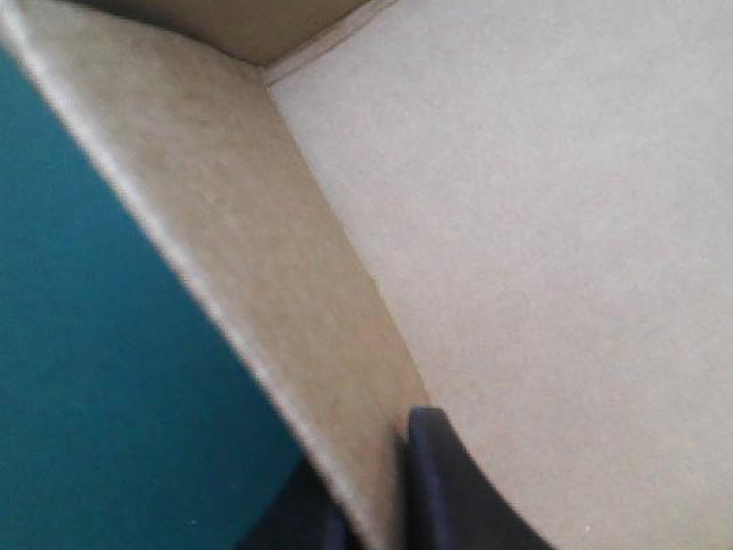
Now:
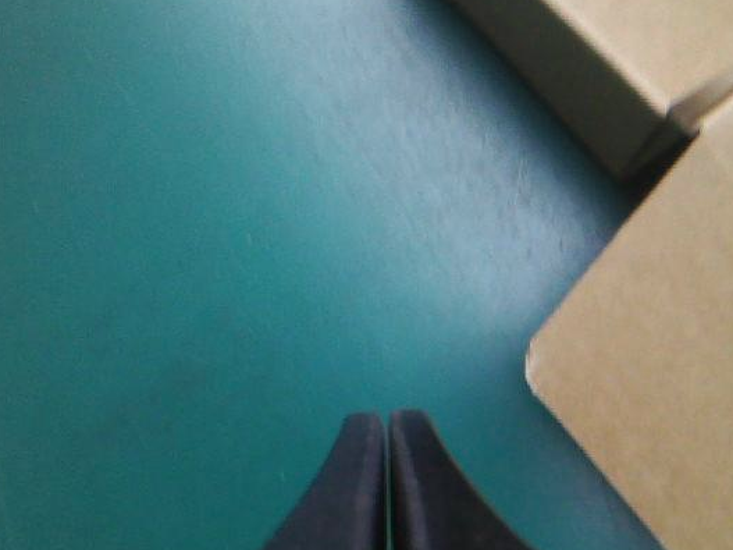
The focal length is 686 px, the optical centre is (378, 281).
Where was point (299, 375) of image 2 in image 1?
out of view
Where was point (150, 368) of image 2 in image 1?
out of view
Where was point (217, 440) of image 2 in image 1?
out of view
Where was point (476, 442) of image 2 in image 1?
out of view
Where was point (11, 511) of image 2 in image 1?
out of view
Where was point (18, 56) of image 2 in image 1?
out of view
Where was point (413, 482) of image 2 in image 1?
on the gripper
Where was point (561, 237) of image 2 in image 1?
out of view
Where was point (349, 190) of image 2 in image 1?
out of view
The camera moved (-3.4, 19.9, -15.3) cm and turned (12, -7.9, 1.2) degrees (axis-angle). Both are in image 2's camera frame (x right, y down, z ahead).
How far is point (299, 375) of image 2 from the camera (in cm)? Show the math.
Same point in image 1: out of view, so can't triangulate
Estimated depth ≈ 33.3 cm
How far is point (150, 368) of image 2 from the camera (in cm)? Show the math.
Same point in image 1: out of view, so can't triangulate
Estimated depth ≈ 34.8 cm
